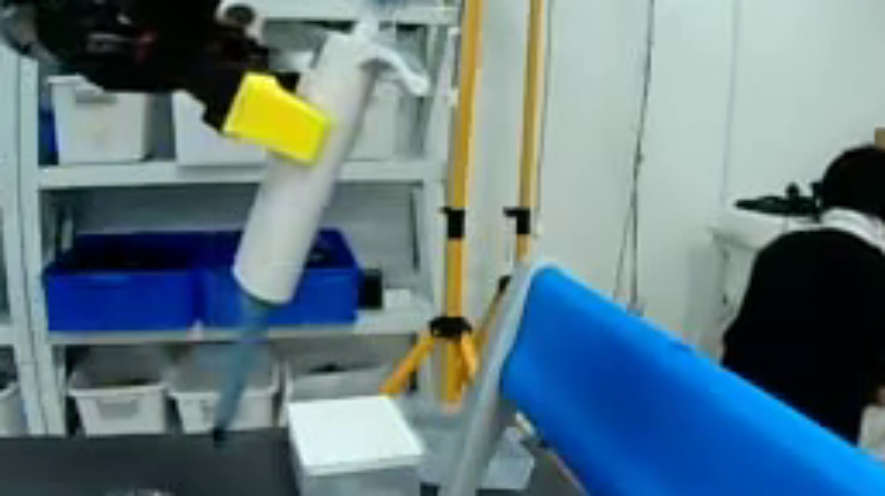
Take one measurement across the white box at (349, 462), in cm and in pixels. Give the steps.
True span ≈ 10.9 cm
Endpoints: (293, 469), (422, 453)
Span in the image = √((422 − 293)² + (469 − 453)²) = 130 px
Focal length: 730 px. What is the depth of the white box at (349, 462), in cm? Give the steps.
Depth = focal length × true span ÷ span in the image = 730 × 10.9 ÷ 130 = 61.2 cm
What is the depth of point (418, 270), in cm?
240.1
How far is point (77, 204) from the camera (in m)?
2.086
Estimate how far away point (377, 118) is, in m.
1.820
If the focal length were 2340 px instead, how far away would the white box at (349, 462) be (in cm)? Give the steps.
Depth = focal length × true span ÷ span in the image = 2340 × 10.9 ÷ 130 = 196.2 cm
